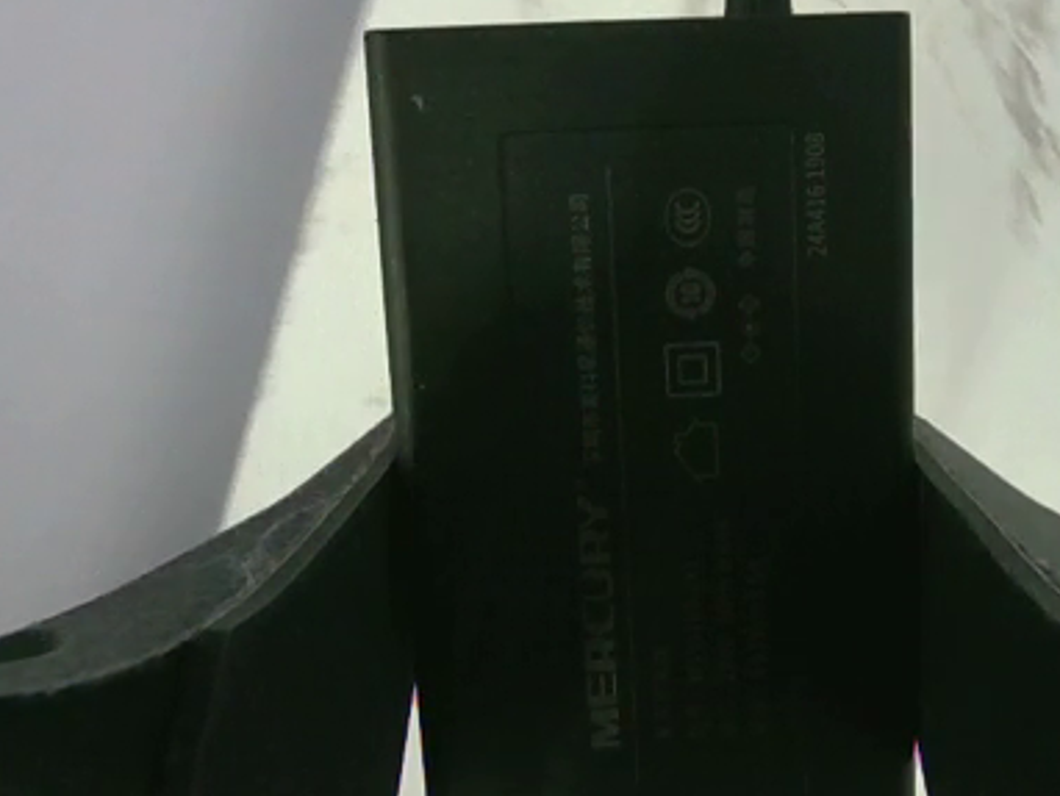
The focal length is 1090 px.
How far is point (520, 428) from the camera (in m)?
0.121
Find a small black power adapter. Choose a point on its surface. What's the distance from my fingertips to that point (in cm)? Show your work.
Where the fingertips would meet: at (660, 440), depth ≈ 14.9 cm
Small black power adapter: at (645, 217), depth ≈ 11.9 cm
Ahead = object depth − fingertip depth = 11.9 − 14.9 = -3.0 cm
Right of the fingertips ≈ -0.1 cm
Down from the fingertips ≈ -2.8 cm
Total distance = √(ahead² + right² + down²) = √((-3.0)² + (-0.1)² + (-2.8)²) = 4.1 cm
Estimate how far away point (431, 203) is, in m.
0.117
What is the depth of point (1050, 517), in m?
0.104
